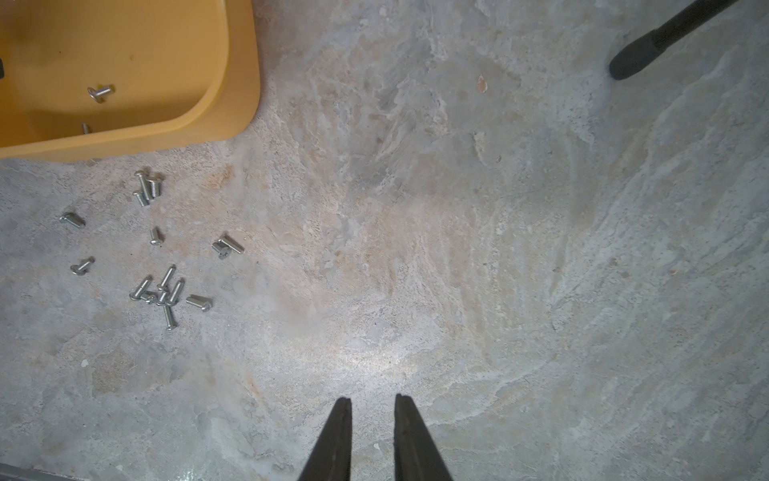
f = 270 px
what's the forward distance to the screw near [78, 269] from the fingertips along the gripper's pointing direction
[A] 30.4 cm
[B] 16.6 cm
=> [B] 16.6 cm
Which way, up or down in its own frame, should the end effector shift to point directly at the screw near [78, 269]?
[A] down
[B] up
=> [A] down
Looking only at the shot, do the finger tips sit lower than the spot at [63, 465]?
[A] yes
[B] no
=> [B] no
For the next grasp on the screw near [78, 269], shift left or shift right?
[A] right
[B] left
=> [B] left
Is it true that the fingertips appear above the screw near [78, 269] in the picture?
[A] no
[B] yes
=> [A] no
